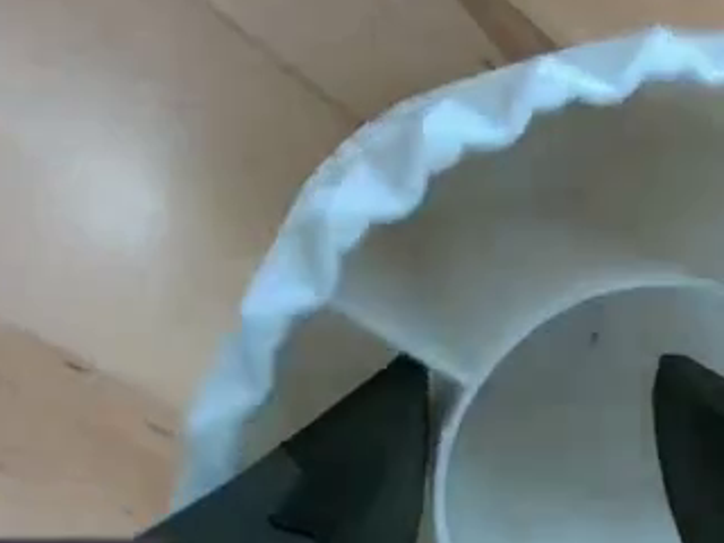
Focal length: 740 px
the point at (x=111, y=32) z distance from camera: 18 cm
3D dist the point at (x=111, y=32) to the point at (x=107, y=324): 7 cm
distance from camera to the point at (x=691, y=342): 13 cm
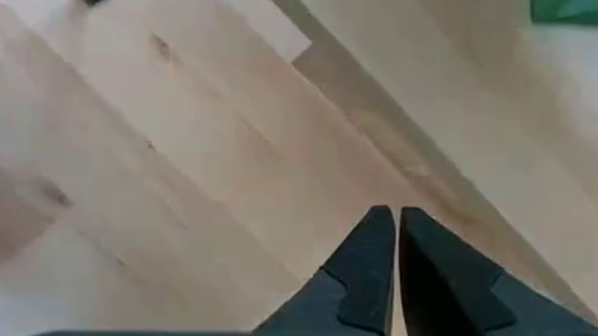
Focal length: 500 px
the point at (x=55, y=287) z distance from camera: 25 cm
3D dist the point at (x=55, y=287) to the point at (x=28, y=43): 12 cm
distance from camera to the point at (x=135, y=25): 29 cm
